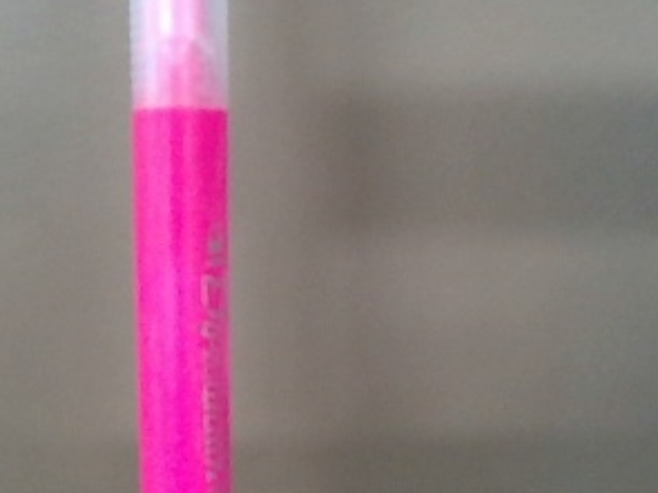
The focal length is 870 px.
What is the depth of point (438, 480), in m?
0.21
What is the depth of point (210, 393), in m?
0.14
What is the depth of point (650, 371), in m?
0.20
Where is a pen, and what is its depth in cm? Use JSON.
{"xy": [179, 306], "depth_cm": 13.7}
